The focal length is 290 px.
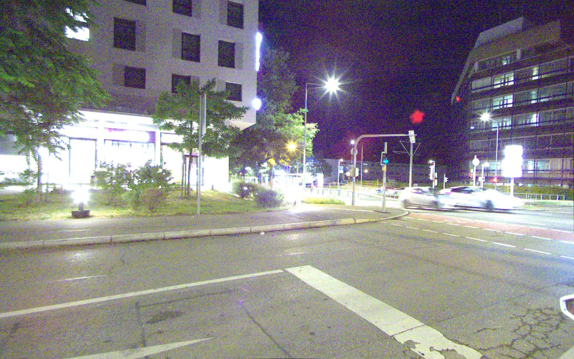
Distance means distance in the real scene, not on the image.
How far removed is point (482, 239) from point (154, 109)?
54.2 feet

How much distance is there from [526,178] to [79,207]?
63074 mm

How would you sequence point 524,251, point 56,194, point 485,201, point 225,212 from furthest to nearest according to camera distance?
point 485,201 → point 56,194 → point 225,212 → point 524,251

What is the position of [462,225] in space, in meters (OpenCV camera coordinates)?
(6.05, 1.46, 10.27)

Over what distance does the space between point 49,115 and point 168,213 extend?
505 cm

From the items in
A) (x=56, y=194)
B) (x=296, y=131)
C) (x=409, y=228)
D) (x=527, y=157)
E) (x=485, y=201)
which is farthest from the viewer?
(x=527, y=157)

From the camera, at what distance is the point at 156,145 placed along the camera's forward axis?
19.4 meters

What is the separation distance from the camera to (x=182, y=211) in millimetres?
9425

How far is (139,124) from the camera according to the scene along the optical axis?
1900 cm

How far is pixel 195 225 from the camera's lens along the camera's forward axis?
7.63 meters

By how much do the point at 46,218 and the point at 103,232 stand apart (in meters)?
2.18

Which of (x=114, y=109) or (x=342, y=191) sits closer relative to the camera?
(x=114, y=109)

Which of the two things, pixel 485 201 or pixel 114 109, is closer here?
pixel 114 109

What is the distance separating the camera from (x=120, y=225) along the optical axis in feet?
23.5

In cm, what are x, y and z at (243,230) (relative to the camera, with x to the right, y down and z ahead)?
(-122, 124, 789)

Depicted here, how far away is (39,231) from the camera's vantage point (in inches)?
245

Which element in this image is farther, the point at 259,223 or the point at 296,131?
the point at 296,131

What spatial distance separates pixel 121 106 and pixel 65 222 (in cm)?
1086

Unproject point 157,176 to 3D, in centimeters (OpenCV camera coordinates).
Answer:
(-500, -18, 1120)

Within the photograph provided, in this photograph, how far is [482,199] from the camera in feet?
61.9

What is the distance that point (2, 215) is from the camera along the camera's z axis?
7230mm

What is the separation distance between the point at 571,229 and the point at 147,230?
13206 millimetres

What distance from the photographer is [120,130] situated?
1852cm
